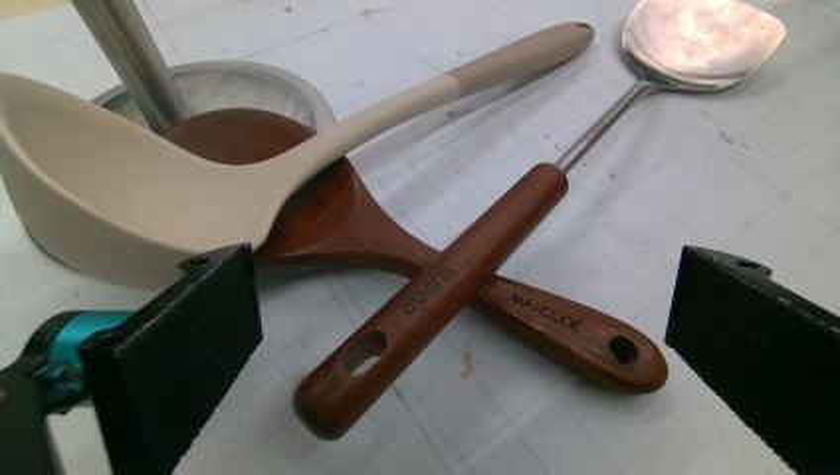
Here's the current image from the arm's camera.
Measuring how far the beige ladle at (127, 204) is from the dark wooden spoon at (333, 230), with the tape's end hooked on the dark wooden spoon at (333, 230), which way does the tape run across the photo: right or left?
Left.
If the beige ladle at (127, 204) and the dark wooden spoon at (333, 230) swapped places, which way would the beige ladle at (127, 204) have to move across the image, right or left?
Right.
